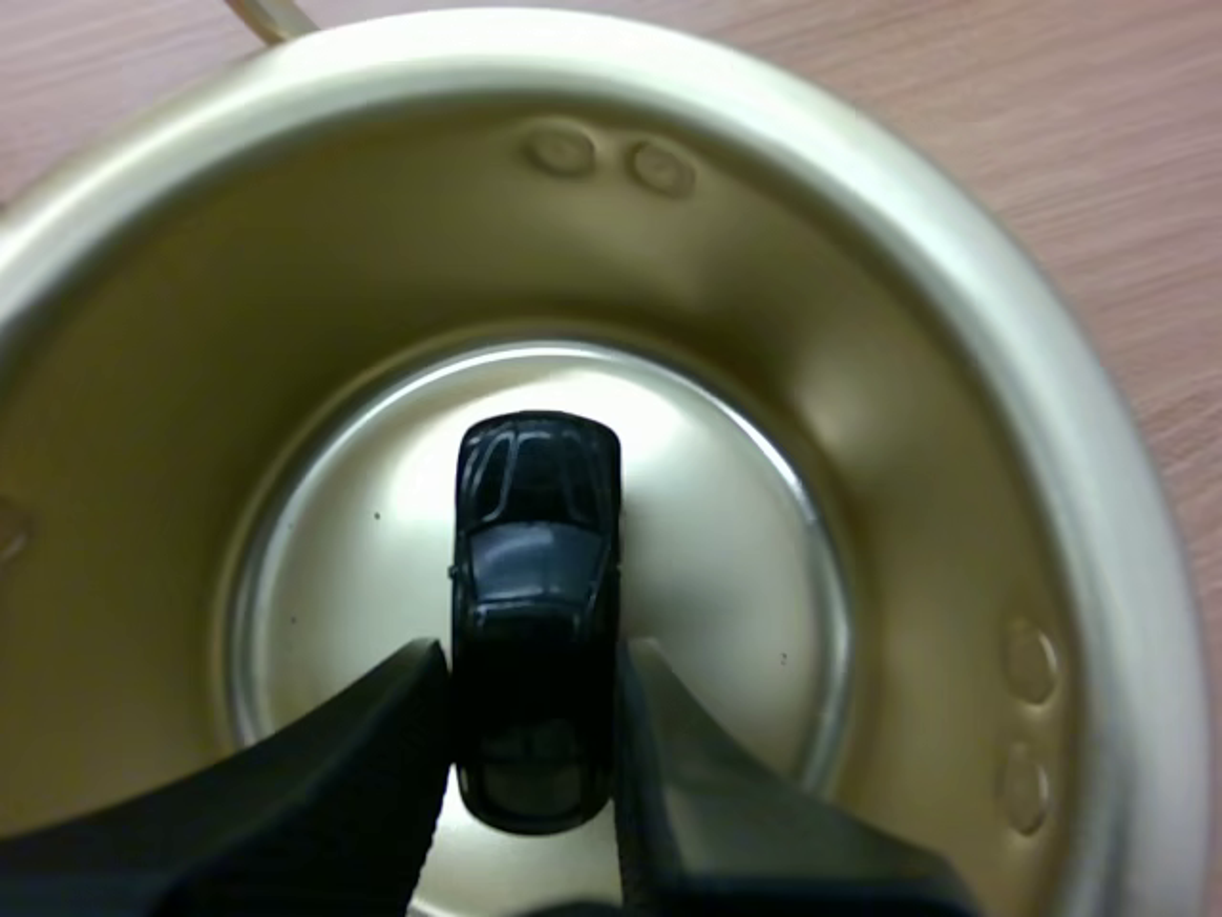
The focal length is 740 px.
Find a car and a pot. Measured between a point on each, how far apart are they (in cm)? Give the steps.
Car: at (537, 488), depth ≈ 11.1 cm
Pot: at (409, 228), depth ≈ 12.4 cm
Difference across the image ≈ 4.9 cm
Depth difference = 12.4 - 11.1 = 1.3 cm
Distance = √(difference across the image² + depth difference²) = √(4.9² + 1.3²) = 5.1 cm
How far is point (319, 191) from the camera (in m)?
0.111
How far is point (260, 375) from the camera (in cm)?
13.6
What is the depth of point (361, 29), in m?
0.101
